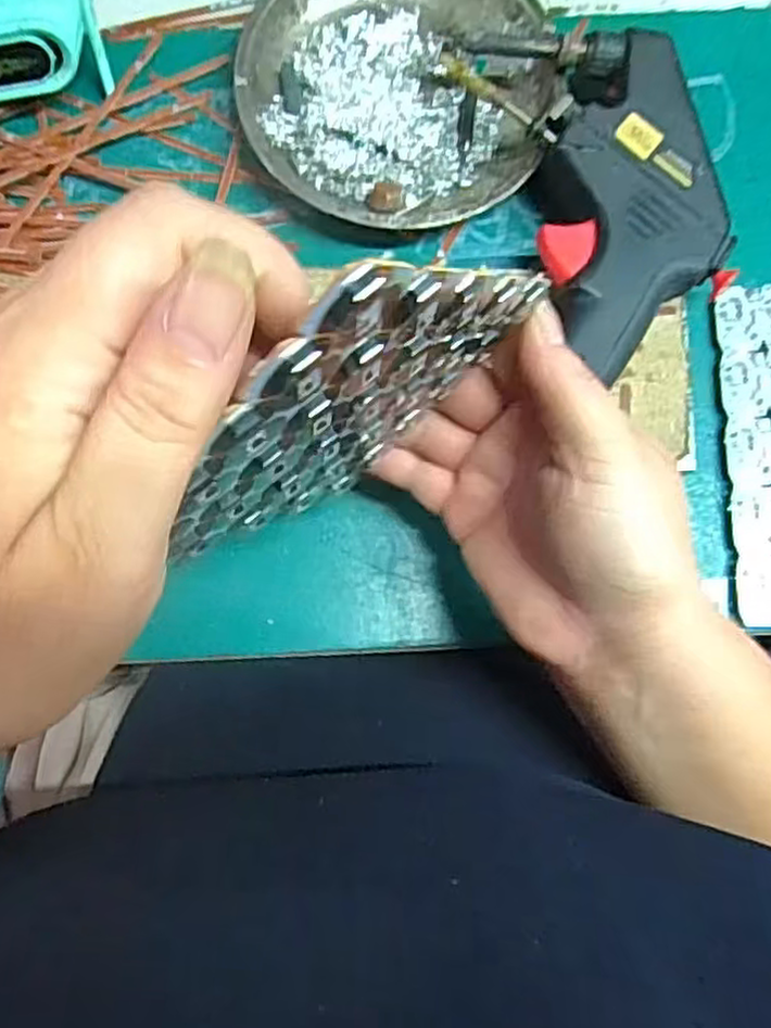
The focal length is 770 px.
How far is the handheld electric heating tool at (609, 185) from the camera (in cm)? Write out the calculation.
Edges: (559, 41), (645, 335)
Actual span across the view ≈ 13.2 cm
Apparent span = √((645 - 559)² + (335 - 41)²) = 306 px
Distance = focal length · actual span / apparent span = 770 · 13.2 / 306 = 33.2 cm
